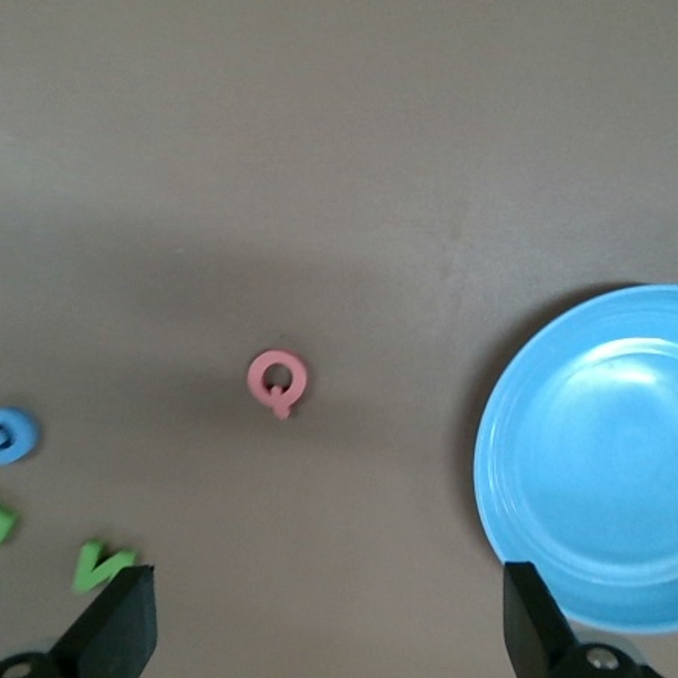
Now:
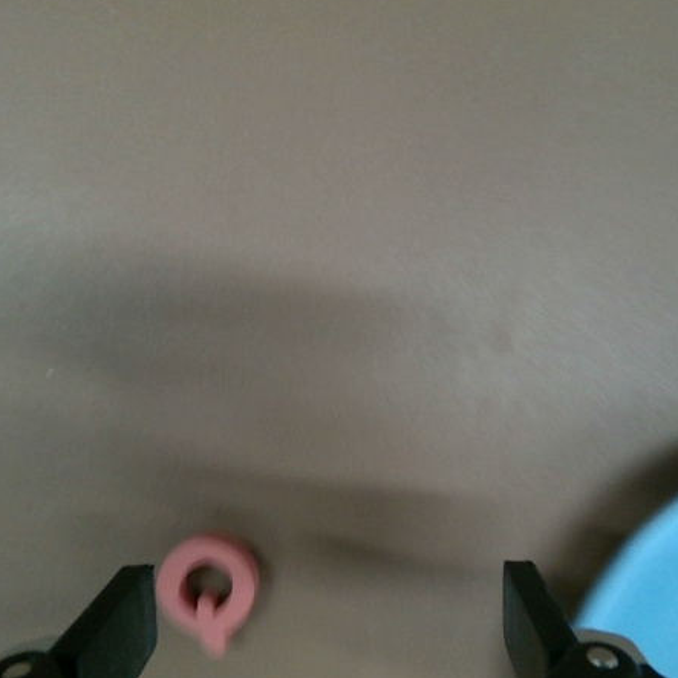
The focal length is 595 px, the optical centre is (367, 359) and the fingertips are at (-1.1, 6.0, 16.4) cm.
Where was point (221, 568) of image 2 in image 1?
[286, 366]
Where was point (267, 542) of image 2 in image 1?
[312, 357]
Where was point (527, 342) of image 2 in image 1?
[471, 233]
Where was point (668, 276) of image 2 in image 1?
[557, 193]
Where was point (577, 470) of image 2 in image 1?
[497, 314]
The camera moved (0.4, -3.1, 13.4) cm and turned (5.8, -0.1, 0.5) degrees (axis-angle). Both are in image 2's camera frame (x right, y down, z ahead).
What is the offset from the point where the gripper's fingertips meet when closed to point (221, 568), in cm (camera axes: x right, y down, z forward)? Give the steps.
In image 1: (286, 366)
Lens distortion: small
With the camera's turn undone = (286, 366) rotated by (-5.8, 0.1, -0.5) degrees = (287, 427)
Disparity in y = 427 − 568 = -141 px
Pixels from centre = 427 − 359 = 68 px
Depth = (focal length × move down − pixels from centre × move ahead) / disparity = (595 × (-3.1) − 68 × 13.4) / (-141) = (-1844.5 − 911.2) / (-141) = -2755.7 / (-141) = 19.5 cm
Right of the camera = (x − centre x) × depth / focal length = (221 − 367) × 19.5 / 595 = -4.8 cm
Down from the camera = (y − centre y) × depth / focal length = (568 − 359) × 19.5 / 595 = 6.8 cm
Offset = (right, down, depth) − fingertips = (-4.8, 6.8, 19.5) − (-1.1, 6.0, 16.4) = (-3.7, 0.8, 3.1) cm
Would closing now pinch that exact spot? no
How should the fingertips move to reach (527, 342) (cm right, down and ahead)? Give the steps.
In image 1: (471, 233)
Lens distortion: small
With the camera's turn undone = (471, 233) rotated by (-5.8, 0.1, -0.5) degrees = (470, 294)
Disparity in x = 470 − 527 = -57 px
Pixels from centre = 470 − 367 = 103 px
Depth = (focal length × move right − pixels from centre × move ahead) / disparity = (595 × 0.4 − 103 × 13.4) / (-57) = (238 − 1380.2) / (-57) = -1142.2 / (-57) = 20.0 cm
Right of the camera = (x − centre x) × depth / focal length = (527 − 367) × 20.0 / 595 = 5.4 cm
Down from the camera = (y − centre y) × depth / focal length = (342 − 359) × 20.0 / 595 = -0.6 cm
Offset = (right, down, depth) − fingertips = (5.4, -0.6, 20.0) − (-1.1, 6.0, 16.4) = (6.5, -6.6, 3.6) cm
Would closing now pinch that exact spot? no
